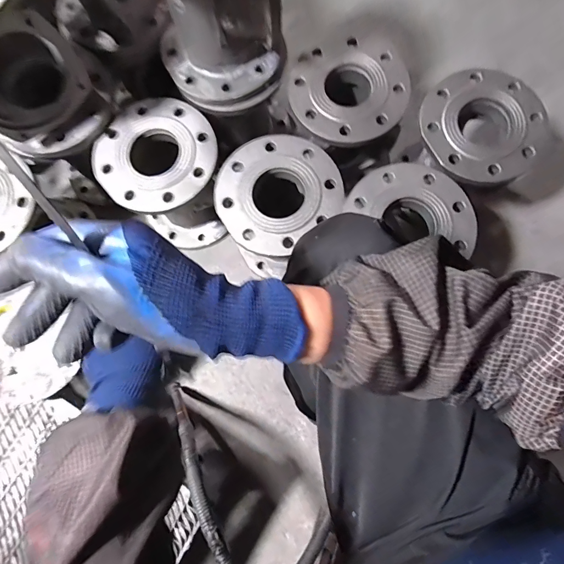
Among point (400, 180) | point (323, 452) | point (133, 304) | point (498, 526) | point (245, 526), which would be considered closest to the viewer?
point (133, 304)

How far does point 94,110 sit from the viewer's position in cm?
60.0

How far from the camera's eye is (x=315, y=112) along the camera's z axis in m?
0.601

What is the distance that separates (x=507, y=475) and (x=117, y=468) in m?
0.319

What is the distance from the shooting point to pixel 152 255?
204 millimetres

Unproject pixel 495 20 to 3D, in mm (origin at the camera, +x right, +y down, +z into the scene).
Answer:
(543, -664, 937)

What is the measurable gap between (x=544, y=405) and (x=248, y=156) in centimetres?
51.0

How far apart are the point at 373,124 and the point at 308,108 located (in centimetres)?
10.9

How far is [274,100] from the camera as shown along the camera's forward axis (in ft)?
2.679

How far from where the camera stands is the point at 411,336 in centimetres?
23.0

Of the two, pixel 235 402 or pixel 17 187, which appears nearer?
pixel 17 187

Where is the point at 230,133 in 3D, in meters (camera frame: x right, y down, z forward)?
(-0.104, -0.303, 0.749)

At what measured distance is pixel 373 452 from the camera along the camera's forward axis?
35.3 cm

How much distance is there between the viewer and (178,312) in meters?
0.200

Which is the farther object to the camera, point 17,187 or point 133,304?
point 17,187

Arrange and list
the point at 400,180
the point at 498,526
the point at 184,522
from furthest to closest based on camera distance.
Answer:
the point at 400,180
the point at 184,522
the point at 498,526

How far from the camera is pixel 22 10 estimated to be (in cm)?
42.6

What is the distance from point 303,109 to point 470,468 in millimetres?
539

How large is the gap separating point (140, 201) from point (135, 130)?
12.2 centimetres

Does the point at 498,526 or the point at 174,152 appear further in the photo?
the point at 174,152

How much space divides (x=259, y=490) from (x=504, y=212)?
756 millimetres

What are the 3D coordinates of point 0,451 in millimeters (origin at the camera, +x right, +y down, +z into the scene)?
(-409, 246, 536)

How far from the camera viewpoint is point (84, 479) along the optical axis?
262 mm
